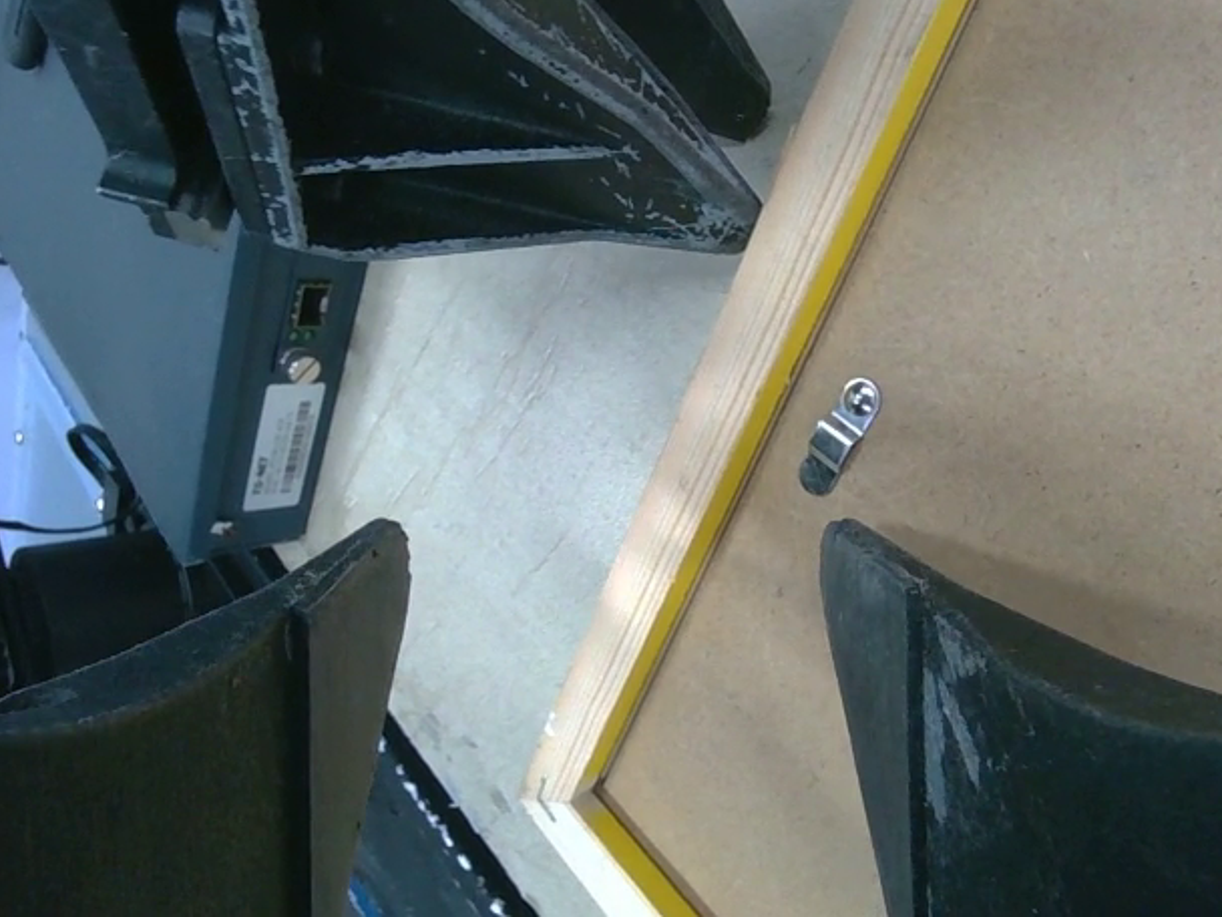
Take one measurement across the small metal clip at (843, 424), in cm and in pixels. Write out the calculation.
Real size ≈ 2.3 cm
Opposite edges: (806, 488), (869, 381)
Size in the image = √((869 - 806)² + (488 - 381)²) = 124 px
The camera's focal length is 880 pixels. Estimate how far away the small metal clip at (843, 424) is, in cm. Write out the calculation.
Depth = focal length · real size / size in the image = 880 · 2.3 / 124 = 16.3 cm
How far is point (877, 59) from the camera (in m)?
0.136
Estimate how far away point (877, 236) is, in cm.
14.8
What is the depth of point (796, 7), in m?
0.165
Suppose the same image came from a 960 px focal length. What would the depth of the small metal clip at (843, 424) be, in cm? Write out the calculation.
Depth = focal length · real size / size in the image = 960 · 2.3 / 124 = 17.8 cm
